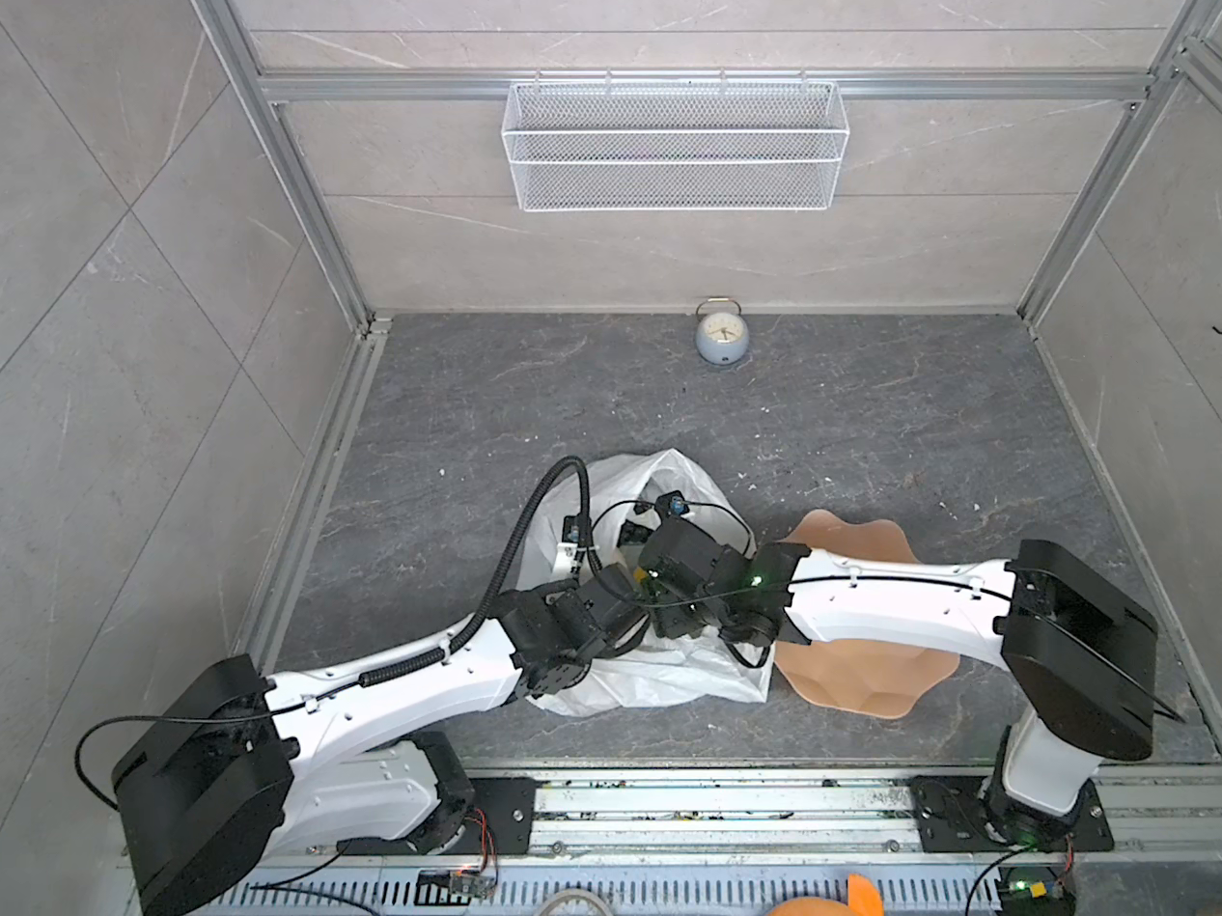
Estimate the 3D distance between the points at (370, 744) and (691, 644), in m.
0.37
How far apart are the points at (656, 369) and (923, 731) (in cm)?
62.5
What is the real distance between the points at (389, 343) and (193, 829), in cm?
87.1
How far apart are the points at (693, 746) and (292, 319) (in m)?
0.81
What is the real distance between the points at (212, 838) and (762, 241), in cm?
98.6
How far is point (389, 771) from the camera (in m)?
0.60
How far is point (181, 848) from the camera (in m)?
0.41
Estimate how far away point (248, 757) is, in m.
0.41
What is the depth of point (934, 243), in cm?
116.0
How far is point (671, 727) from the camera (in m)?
0.81
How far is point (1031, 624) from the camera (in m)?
0.45
